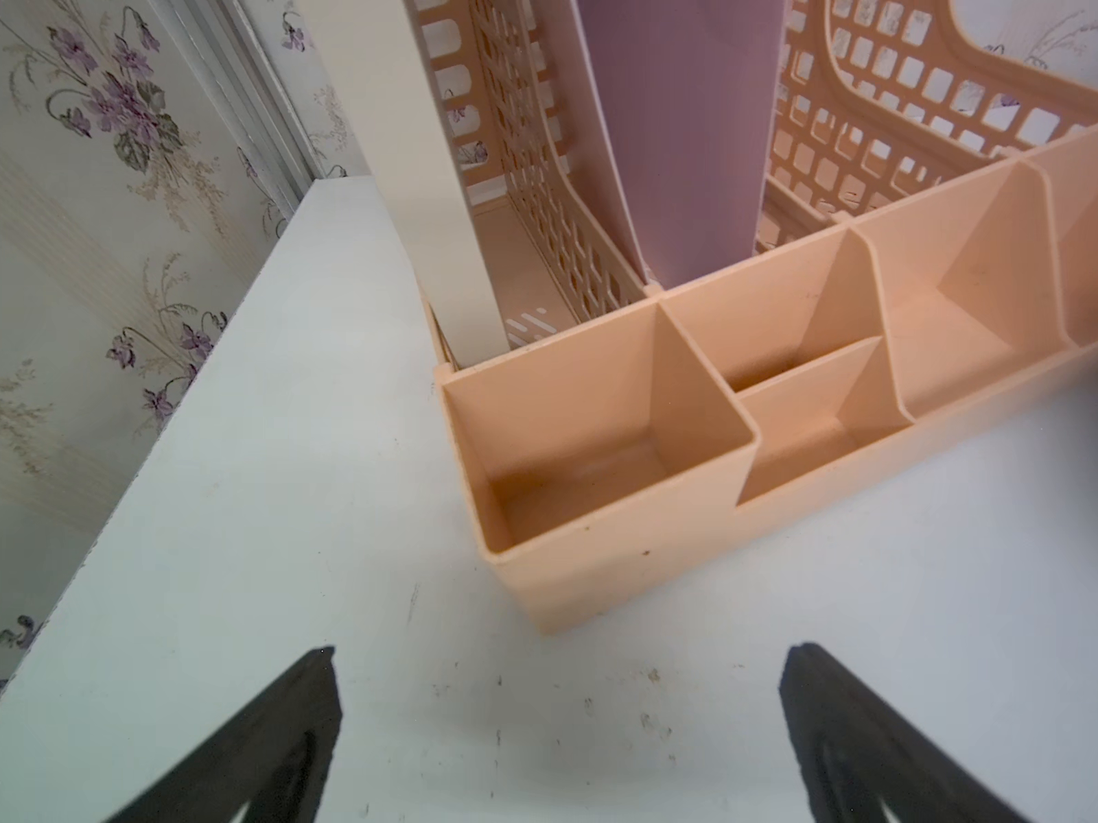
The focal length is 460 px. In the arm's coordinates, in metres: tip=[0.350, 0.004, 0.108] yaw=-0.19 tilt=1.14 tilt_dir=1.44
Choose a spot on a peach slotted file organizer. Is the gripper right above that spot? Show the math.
Peach slotted file organizer: at (676, 426)
Where the gripper would land: (599, 724)
Offset right in the image ≈ 0.038 m
Offset up in the image ≈ 0.089 m
Image right, in the arm's axes = (cos(yaw), sin(yaw)) = (cos(-0.19), sin(-0.19)) = (0.982, -0.189)
Image up, in the arm's axes = (-sin(yaw), cos(yaw)) = (0.189, 0.982)
Move = offset right · image right + offset up · image up = 0.038 · (0.982, -0.189) + 0.089 · (0.189, 0.982) = (0.054, 0.080) m
Target = tip + move = (0.350, 0.004) + (0.054, 0.080) = (0.404, 0.084) m
Length of the move = √(0.054² + 0.080²) = 0.097 m
Lined up (within 0.02 m)? 0.097 ≥ 0.02, so no
